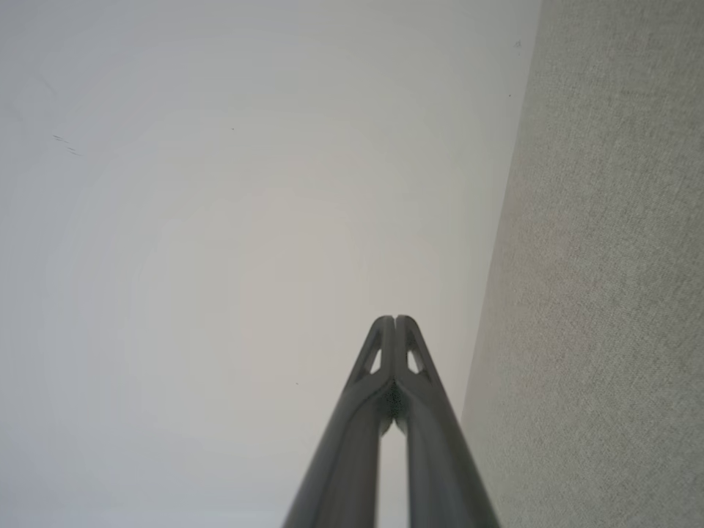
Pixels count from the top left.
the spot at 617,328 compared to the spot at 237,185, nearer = spot at 617,328
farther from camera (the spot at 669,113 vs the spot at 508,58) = spot at 508,58
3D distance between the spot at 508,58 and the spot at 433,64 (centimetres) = 11
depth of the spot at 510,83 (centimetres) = 49
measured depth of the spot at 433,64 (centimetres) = 49
